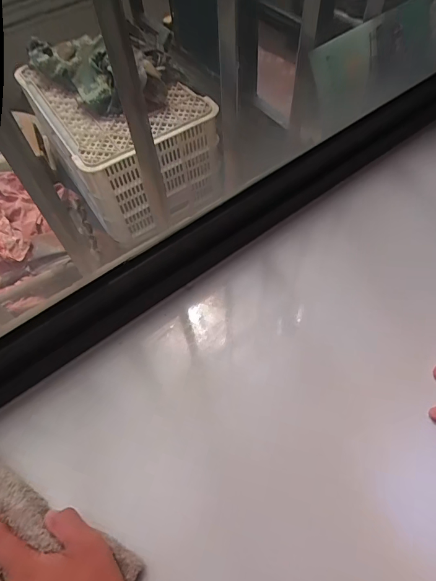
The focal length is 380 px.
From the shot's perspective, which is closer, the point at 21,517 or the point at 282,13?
the point at 21,517

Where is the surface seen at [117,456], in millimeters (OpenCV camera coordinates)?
(-104, 173, 392)

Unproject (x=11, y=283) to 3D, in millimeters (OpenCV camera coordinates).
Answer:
(-622, -20, 1130)

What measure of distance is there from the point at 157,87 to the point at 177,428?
3.356 feet

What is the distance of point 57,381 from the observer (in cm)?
39.9

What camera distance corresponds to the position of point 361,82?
0.592 m

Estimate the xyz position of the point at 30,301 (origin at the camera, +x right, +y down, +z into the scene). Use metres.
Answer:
(-0.544, 0.031, 1.086)

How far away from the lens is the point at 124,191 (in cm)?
109.6

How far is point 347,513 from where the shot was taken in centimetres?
40.7

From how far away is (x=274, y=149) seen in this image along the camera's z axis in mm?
1235

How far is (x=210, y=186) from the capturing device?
131.4cm

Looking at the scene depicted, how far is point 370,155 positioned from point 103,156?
0.723m

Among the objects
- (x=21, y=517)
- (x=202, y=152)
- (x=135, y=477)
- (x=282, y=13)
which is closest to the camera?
(x=21, y=517)

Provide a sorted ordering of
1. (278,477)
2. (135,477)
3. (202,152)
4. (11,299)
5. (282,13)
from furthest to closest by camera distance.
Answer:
(202,152)
(11,299)
(282,13)
(278,477)
(135,477)

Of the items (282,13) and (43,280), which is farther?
(43,280)

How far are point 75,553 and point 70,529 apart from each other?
0.018 m

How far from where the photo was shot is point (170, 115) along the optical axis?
1.109m

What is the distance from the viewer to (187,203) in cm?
128.8

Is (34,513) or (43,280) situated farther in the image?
(43,280)

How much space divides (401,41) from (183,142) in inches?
26.22

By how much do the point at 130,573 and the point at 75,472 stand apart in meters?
0.110

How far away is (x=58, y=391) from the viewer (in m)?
0.395

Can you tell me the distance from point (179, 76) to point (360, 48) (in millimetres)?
841
